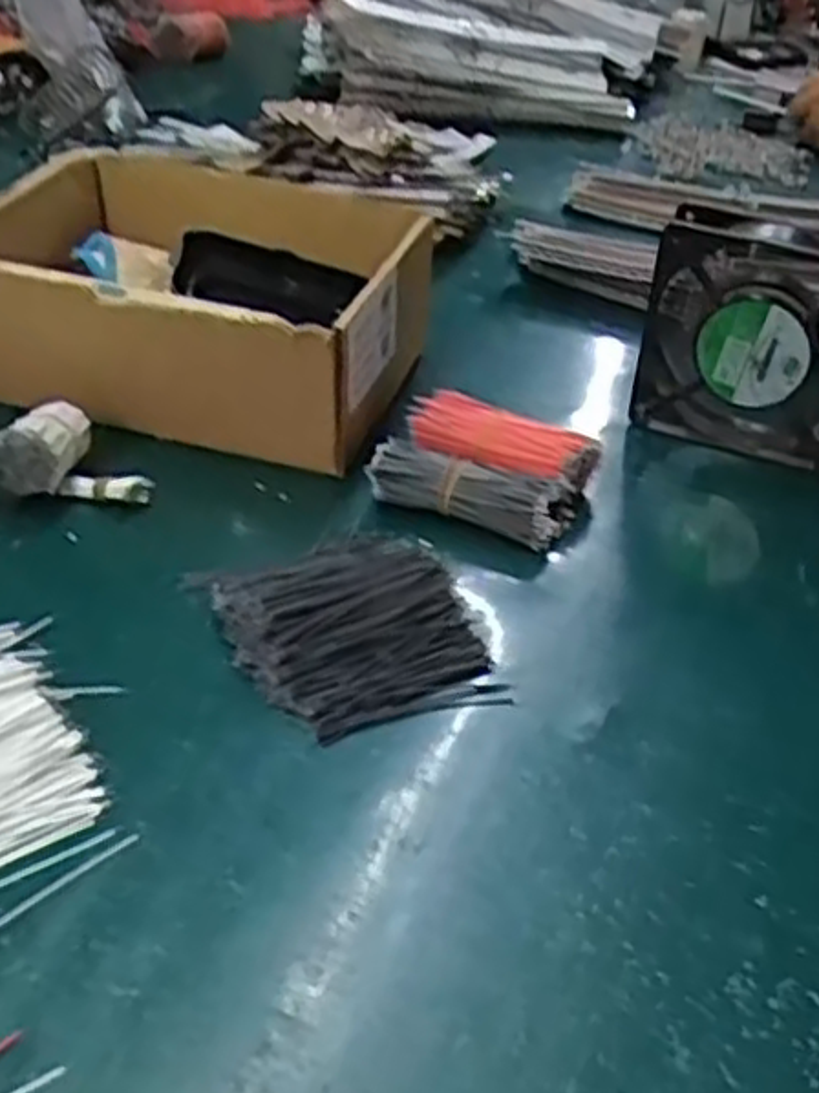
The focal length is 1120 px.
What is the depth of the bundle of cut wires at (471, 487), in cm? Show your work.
Endpoints: (370, 459), (570, 524)
Actual span ~ 10.4 cm
Span in the image = sqrt((570 - 370)**2 + (524 - 459)**2) = 210 px
Distance from the camera = focal length * actual span / span in the image = 1120 * 10.4 / 210 = 55.5 cm
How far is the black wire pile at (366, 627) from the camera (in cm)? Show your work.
Endpoints: (183, 582), (510, 700)
Actual span ~ 14.6 cm
Span in the image = sqrt((510 - 183)**2 + (700 - 582)**2) = 348 px
Distance from the camera = focal length * actual span / span in the image = 1120 * 14.6 / 348 = 47.0 cm
